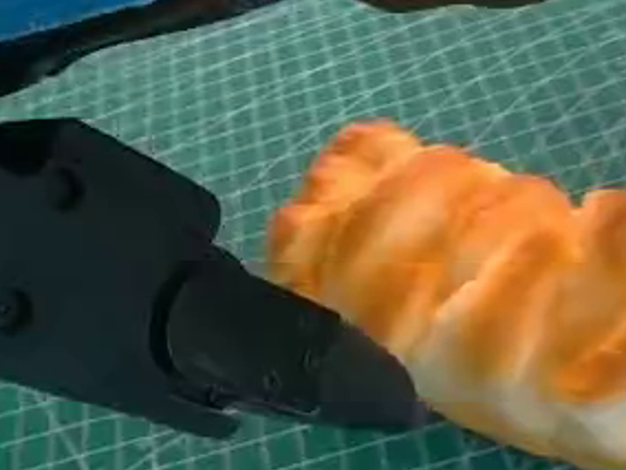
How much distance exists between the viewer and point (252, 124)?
0.991 feet

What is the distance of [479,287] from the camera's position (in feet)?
0.589

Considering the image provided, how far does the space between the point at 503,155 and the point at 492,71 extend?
4.0 centimetres

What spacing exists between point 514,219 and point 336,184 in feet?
0.149

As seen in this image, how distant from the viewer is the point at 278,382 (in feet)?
0.350

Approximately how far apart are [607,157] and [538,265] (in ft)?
0.286

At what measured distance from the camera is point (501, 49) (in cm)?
29.2

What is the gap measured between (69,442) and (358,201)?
107 millimetres

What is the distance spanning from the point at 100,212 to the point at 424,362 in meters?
0.109

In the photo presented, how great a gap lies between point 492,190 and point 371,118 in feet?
0.339

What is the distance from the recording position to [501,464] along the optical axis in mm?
203

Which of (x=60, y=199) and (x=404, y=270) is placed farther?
(x=404, y=270)

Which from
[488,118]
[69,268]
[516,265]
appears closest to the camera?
[69,268]

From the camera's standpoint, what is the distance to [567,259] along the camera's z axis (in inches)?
7.07

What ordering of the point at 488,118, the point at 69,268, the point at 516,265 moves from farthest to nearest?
the point at 488,118
the point at 516,265
the point at 69,268

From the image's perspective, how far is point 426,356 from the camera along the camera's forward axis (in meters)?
0.184

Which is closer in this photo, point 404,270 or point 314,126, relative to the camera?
point 404,270

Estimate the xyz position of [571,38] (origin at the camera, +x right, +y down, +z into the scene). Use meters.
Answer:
(0.089, -0.067, 0.286)

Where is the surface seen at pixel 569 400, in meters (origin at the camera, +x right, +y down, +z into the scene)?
(0.051, 0.033, 0.169)

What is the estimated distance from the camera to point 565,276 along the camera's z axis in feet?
0.583

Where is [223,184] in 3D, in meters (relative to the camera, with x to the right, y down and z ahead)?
(-0.029, -0.017, 0.287)

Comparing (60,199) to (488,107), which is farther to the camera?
(488,107)

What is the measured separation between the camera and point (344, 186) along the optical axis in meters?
0.206
